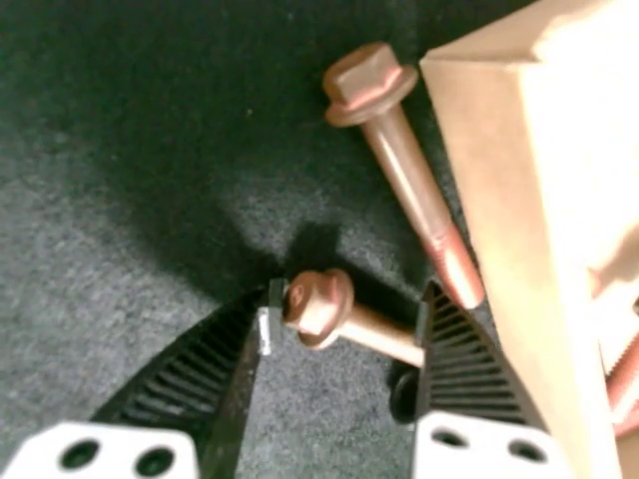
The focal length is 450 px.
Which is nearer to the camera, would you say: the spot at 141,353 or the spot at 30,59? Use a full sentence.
Between the spot at 141,353 and the spot at 30,59, the one that comes first in depth is the spot at 30,59.
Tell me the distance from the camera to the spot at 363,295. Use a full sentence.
The distance from the camera to the spot at 363,295 is 11.8 centimetres.
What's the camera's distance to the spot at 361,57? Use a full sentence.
Looking through the camera, the spot at 361,57 is about 8.8 centimetres away.
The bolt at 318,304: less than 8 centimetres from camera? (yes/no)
no
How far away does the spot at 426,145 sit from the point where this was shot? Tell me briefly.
The spot at 426,145 is at a depth of 11.0 centimetres.
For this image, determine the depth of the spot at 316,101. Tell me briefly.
The spot at 316,101 is at a depth of 9.6 centimetres.
